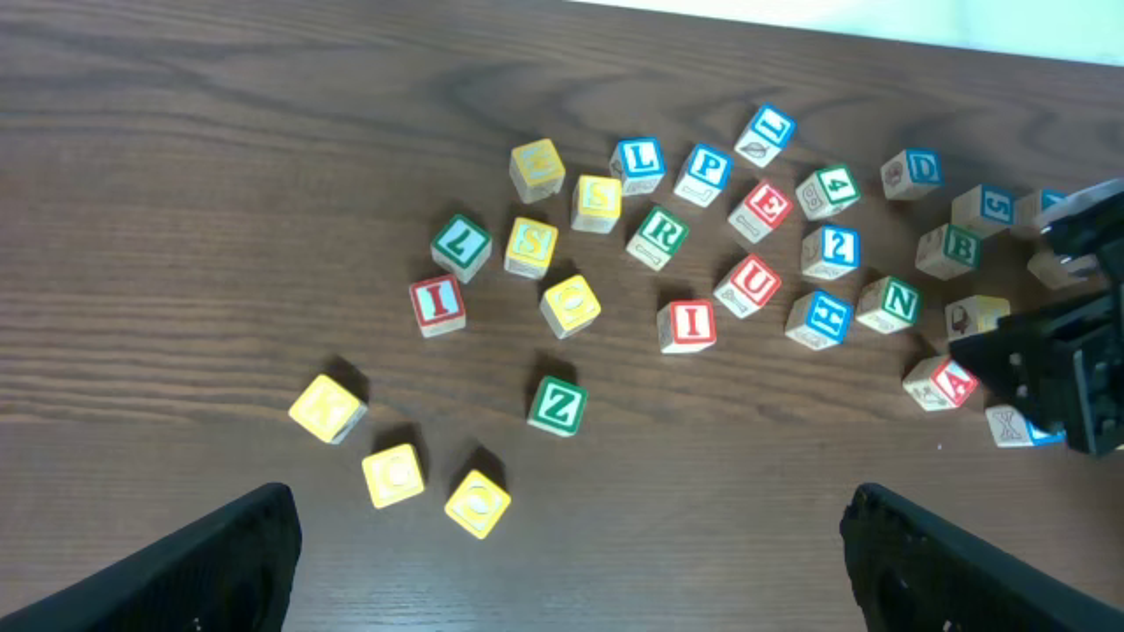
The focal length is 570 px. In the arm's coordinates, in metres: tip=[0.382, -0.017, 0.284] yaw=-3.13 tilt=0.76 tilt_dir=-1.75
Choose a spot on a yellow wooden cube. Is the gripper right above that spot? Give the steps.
Yellow wooden cube: pixel (392, 473)
Spot straight below the gripper: (487, 494)
Offset right in the image ≈ -0.056 m
Offset up in the image ≈ 0.012 m
Image right, in the arm's axes = (cos(yaw), sin(yaw)) = (cos(-3.13), sin(-3.13)) = (-1.000, -0.012)
Image up, in the arm's axes = (-sin(yaw), cos(yaw)) = (0.012, -1.000)
Move = offset right · image right + offset up · image up = -0.056 · (-1.000, -0.012) + 0.012 · (0.012, -1.000) = (0.056, -0.011) m
Target = tip + move = (0.382, -0.017) + (0.056, -0.011) = (0.438, -0.028) m
Length of the move = √(0.056² + (-0.011)²) = 0.057 m
Lined up (within 0.02 m)? 0.057 ≥ 0.02, so no
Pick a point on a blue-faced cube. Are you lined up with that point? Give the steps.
Blue-faced cube: pixel (708, 165)
Spot straight below the gripper: (487, 494)
Offset right in the image ≈ 0.152 m
Offset up in the image ≈ 0.233 m
Image right, in the arm's axes = (cos(yaw), sin(yaw)) = (cos(-3.13), sin(-3.13)) = (-1.000, -0.012)
Image up, in the arm's axes = (-sin(yaw), cos(yaw)) = (0.012, -1.000)
Move = offset right · image right + offset up · image up = 0.152 · (-1.000, -0.012) + 0.233 · (0.012, -1.000) = (-0.149, -0.235) m
Target = tip + move = (0.382, -0.017) + (-0.149, -0.235) = (0.233, -0.252) m
Length of the move = √((-0.149)² + (-0.235)²) = 0.278 m
Lined up (within 0.02 m)? 0.278 ≥ 0.02, so no
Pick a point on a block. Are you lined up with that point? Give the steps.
Block: pixel (329, 409)
Spot straight below the gripper: (487, 494)
Offset right in the image ≈ -0.095 m
Offset up in the image ≈ 0.047 m
Image right, in the arm's axes = (cos(yaw), sin(yaw)) = (cos(-3.13), sin(-3.13)) = (-1.000, -0.012)
Image up, in the arm's axes = (-sin(yaw), cos(yaw)) = (0.012, -1.000)
Move = offset right · image right + offset up · image up = -0.095 · (-1.000, -0.012) + 0.047 · (0.012, -1.000) = (0.096, -0.046) m
Target = tip + move = (0.382, -0.017) + (0.096, -0.046) = (0.478, -0.063) m
Length of the move = √(0.096² + (-0.046)²) = 0.106 m
Lined up (within 0.02 m)? 0.106 ≥ 0.02, so no
